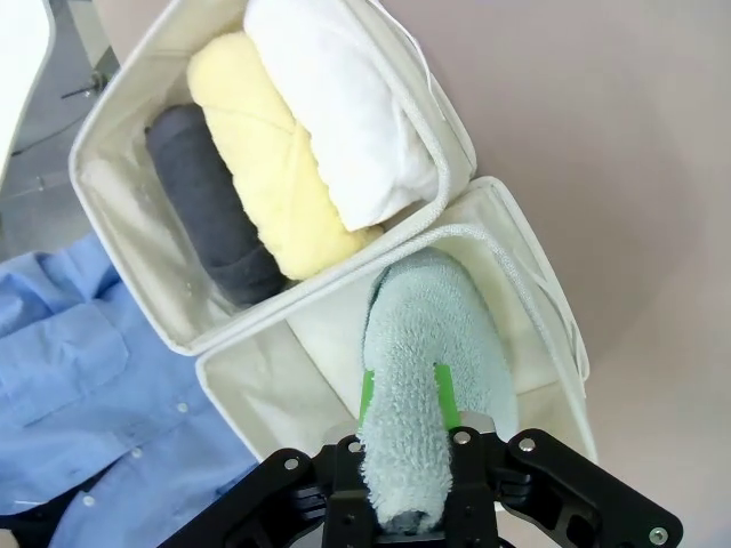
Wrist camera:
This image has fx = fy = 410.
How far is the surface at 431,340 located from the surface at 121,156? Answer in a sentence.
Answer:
The 3D distance between the surface at 431,340 and the surface at 121,156 comes to 355 mm.
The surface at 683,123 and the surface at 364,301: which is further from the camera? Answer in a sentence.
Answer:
From the camera's viewpoint, the farther of the surface at 683,123 and the surface at 364,301 is the surface at 364,301.
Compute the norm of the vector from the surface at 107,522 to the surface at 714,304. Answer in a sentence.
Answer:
Going straight from the surface at 107,522 to the surface at 714,304 covers 654 mm.
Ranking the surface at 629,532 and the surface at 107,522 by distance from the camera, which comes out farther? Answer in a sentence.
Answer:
In this photo, of the surface at 629,532 and the surface at 107,522, the more distant one is the surface at 107,522.
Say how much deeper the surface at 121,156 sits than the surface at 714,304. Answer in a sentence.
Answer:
Behind the surface at 714,304, at a greater camera distance, sits the surface at 121,156, by 60 mm.
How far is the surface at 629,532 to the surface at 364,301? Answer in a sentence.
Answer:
The distance from the surface at 629,532 to the surface at 364,301 is 350 mm.
